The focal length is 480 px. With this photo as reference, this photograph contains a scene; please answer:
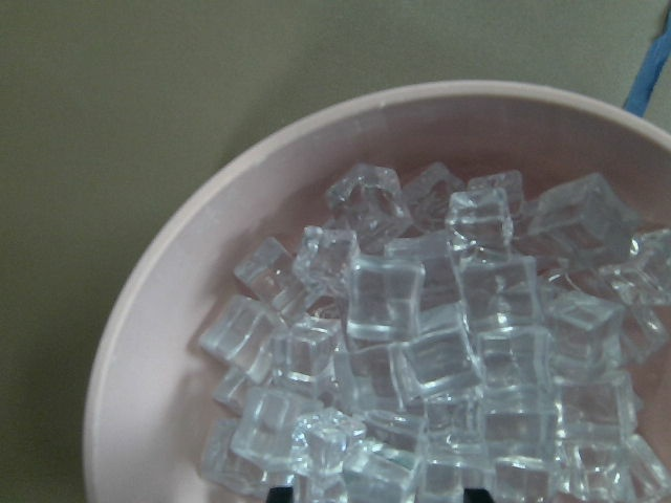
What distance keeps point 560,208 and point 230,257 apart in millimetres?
112

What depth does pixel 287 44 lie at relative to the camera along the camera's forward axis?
0.680 ft

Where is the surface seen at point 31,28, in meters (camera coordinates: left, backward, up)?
(0.128, -0.203, 0.093)

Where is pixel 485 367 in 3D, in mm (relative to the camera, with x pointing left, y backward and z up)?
(-50, -162, -39)

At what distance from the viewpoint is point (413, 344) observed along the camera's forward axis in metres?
0.16

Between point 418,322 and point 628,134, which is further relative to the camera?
point 418,322

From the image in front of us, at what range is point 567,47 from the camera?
0.21 metres

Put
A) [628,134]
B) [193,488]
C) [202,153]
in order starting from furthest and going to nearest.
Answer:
[202,153], [193,488], [628,134]

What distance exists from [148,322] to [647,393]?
181 millimetres

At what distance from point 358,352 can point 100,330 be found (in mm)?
128

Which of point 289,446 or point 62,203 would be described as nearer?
point 289,446

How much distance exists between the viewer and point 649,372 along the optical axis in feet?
0.59

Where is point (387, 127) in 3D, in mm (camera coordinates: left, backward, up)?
(-14, -133, 34)

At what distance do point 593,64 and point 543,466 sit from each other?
0.554 ft

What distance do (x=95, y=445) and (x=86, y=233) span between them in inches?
4.64

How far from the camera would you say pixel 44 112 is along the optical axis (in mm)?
207

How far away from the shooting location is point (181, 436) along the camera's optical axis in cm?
17.4

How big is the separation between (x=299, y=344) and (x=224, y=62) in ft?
0.41

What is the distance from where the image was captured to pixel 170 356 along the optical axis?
0.16 metres

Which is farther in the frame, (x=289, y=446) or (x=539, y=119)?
(x=289, y=446)

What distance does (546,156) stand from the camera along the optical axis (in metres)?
0.15

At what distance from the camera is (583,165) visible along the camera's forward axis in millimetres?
148

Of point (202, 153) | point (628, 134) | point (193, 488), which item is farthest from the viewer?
point (202, 153)
